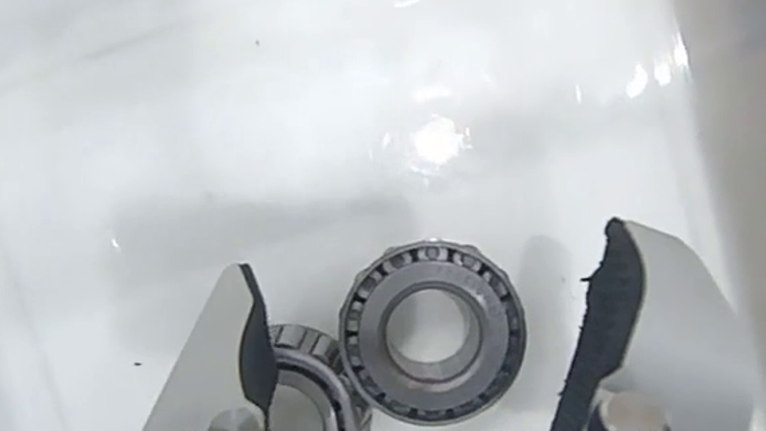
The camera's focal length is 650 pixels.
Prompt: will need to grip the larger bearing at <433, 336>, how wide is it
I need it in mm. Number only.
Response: 38

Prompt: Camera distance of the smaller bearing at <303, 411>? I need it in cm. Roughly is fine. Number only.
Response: 13

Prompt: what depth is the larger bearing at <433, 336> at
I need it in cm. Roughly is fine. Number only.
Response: 14

